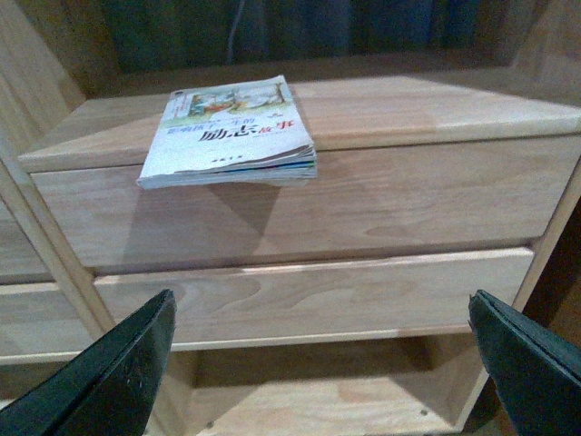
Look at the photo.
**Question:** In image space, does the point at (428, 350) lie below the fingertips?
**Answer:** Yes.

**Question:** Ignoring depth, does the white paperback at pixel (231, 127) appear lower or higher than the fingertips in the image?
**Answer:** The white paperback at pixel (231, 127) is higher in the image.

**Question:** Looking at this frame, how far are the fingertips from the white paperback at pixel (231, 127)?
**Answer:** 10.5 in, roughly.

